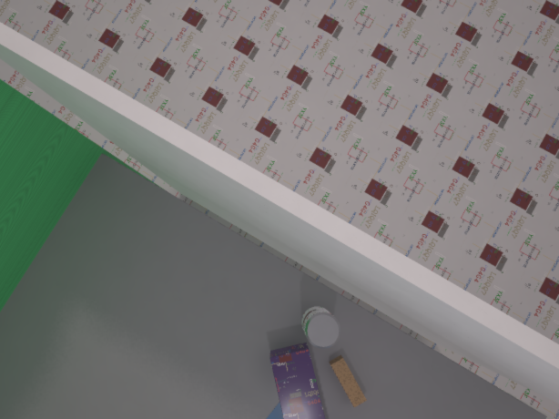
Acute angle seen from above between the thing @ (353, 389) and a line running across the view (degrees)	61 degrees
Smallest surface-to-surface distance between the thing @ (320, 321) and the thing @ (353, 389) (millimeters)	50 millimeters
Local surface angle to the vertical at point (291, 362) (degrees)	90 degrees
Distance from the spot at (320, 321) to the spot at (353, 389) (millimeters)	187 millimeters
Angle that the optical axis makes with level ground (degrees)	83 degrees
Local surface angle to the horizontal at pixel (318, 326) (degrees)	0 degrees
